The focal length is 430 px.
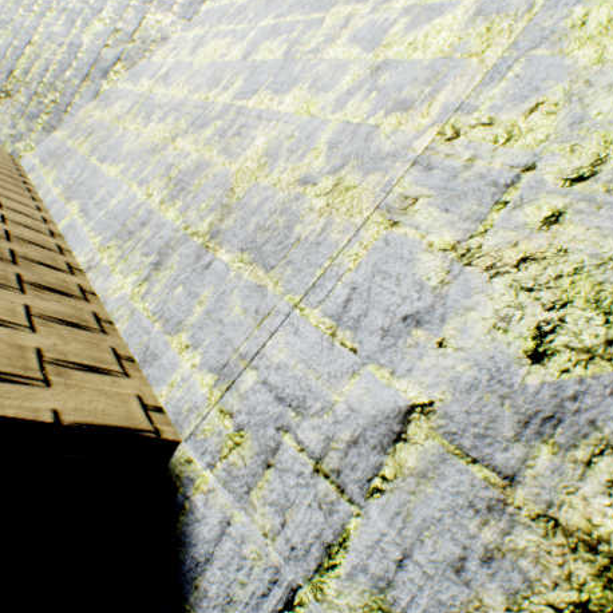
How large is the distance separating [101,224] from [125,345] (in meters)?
1.15

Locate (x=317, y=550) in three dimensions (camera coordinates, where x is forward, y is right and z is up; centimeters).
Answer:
(104, 2, -56)

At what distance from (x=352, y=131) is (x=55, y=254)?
1.71m

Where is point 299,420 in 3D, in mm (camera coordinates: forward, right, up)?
(1141, -21, -293)

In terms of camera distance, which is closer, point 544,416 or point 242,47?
point 544,416

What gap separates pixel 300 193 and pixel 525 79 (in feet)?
2.69

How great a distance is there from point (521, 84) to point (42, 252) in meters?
2.25

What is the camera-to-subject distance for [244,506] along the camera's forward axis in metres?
1.16

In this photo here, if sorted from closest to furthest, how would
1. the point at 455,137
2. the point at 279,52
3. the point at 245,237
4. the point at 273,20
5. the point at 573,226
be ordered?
the point at 573,226 < the point at 455,137 < the point at 245,237 < the point at 279,52 < the point at 273,20

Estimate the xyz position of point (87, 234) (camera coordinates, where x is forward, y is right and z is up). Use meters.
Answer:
(2.52, -1.33, 0.44)

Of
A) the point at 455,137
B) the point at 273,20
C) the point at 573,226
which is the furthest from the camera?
the point at 273,20

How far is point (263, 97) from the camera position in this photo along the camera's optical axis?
2228 mm

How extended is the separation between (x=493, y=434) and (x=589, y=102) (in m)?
0.94

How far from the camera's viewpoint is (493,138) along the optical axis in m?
1.27

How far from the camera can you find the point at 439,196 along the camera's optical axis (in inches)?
49.9

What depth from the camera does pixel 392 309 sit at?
3.80 ft

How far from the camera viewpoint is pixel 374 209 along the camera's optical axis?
1.37 meters

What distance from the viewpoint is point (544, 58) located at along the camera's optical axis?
4.34ft

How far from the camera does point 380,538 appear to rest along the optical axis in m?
0.98

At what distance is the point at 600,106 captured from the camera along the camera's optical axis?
1.14 meters

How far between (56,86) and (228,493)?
5.44 meters

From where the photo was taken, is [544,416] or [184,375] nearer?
[544,416]
